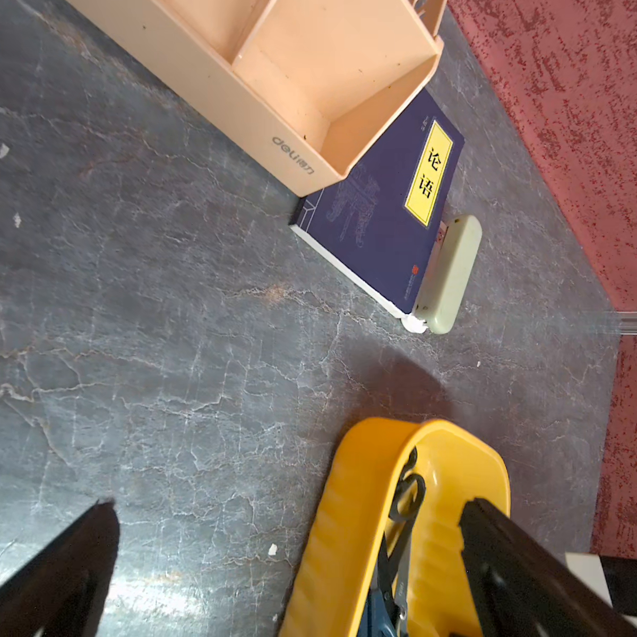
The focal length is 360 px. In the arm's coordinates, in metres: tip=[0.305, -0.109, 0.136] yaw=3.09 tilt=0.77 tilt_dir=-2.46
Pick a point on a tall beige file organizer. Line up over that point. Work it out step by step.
Tall beige file organizer: pixel (301, 74)
Going straight down, the gripper lands at: (154, 417)
Error right in the picture ≈ 0.088 m
Error up in the picture ≈ 0.203 m
Picture right, in the arm's axes = (cos(yaw), sin(yaw)) = (cos(3.09), sin(3.09)) = (-0.999, 0.052)
Picture up, in the arm's axes = (-sin(yaw), cos(yaw)) = (-0.052, -0.999)
Move = error right * picture right + error up * picture up = 0.088 * (-0.999, 0.052) + 0.203 * (-0.052, -0.999) = (-0.098, -0.198) m
New position = tip + move = (0.305, -0.109) + (-0.098, -0.198) = (0.207, -0.307) m
Distance to move = sqrt((-0.098)^2 + (-0.198)^2) = 0.221 m
Lined up before the move (within 0.02 m)? 0.221 >= 0.02, so no
